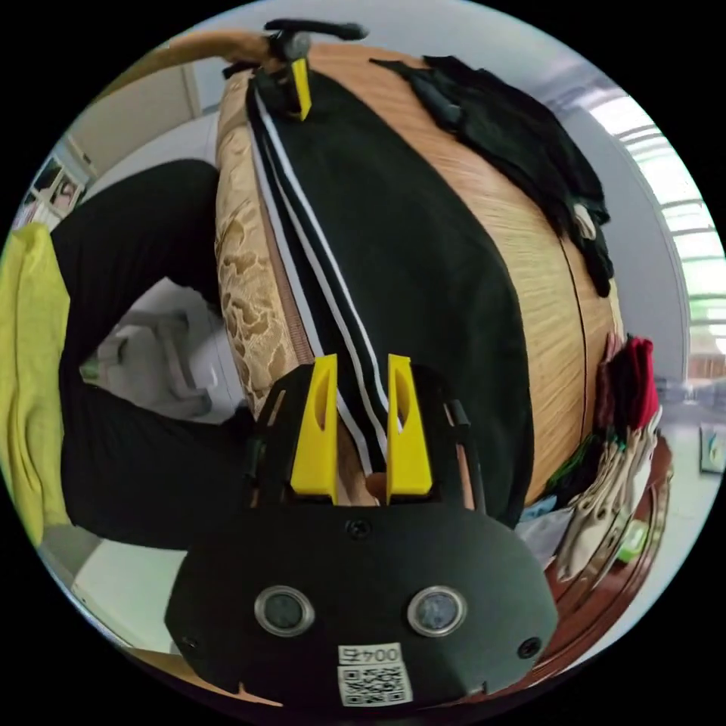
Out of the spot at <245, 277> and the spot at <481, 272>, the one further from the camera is the spot at <481, 272>.
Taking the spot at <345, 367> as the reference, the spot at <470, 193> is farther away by 8.9 centimeters.
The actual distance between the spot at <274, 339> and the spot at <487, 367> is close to 28.6 centimeters.
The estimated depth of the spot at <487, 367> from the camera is 27.3 centimeters.
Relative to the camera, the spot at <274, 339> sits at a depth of 23.2 centimeters.
